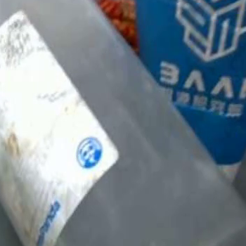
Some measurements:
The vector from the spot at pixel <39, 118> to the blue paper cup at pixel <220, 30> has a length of 7.1cm.
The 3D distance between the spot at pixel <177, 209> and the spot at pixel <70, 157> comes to 3.2cm.
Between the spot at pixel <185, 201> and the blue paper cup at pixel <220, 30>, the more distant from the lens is the blue paper cup at pixel <220, 30>.
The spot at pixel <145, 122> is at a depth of 10.5cm.
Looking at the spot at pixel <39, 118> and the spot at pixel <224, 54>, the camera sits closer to the spot at pixel <39, 118>.
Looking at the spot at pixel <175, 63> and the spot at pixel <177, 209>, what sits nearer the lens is the spot at pixel <177, 209>.
